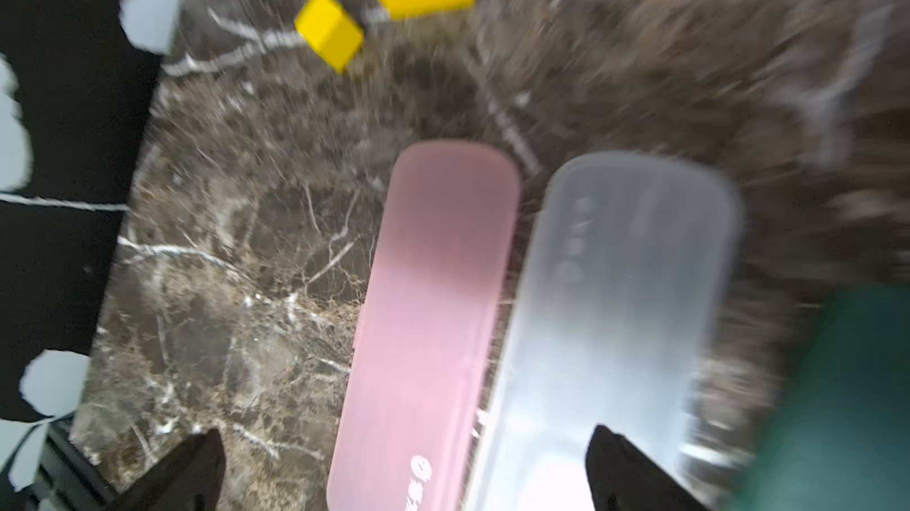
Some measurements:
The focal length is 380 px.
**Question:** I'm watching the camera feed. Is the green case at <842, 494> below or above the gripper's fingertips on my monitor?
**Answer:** below

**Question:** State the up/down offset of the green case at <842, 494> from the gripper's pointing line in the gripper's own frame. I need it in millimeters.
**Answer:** 56 down

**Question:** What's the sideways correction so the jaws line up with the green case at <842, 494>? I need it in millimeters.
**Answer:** 165 right

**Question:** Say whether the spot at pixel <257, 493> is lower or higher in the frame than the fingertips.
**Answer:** lower

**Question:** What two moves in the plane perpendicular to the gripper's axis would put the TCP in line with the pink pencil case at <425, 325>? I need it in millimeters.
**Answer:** 14 right, then 58 down

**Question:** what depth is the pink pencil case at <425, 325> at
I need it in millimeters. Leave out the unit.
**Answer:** 224

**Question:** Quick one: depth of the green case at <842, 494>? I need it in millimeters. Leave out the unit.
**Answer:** 141

